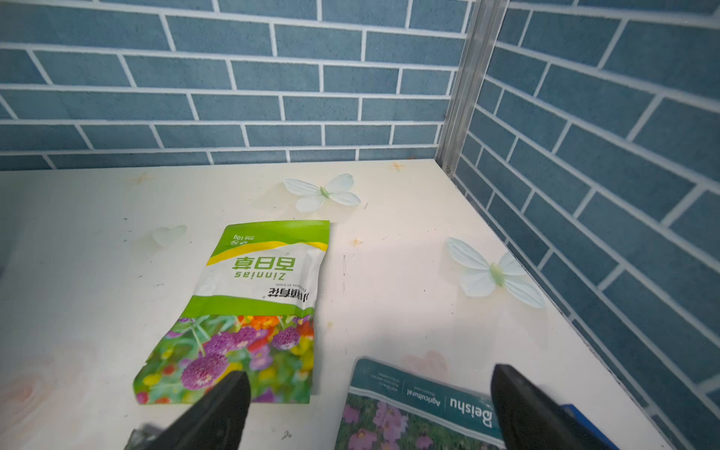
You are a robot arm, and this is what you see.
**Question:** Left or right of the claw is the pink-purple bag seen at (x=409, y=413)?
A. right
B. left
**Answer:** A

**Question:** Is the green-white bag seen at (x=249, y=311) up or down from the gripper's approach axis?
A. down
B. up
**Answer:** A

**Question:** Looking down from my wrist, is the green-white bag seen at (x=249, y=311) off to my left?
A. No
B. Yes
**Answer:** B

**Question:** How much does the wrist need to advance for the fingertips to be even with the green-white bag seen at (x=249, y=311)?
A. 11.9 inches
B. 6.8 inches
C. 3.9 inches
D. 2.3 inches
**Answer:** C

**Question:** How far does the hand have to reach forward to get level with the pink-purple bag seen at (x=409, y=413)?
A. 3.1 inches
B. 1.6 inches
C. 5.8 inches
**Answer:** B

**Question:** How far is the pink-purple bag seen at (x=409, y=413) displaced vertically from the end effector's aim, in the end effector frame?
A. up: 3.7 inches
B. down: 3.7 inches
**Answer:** B

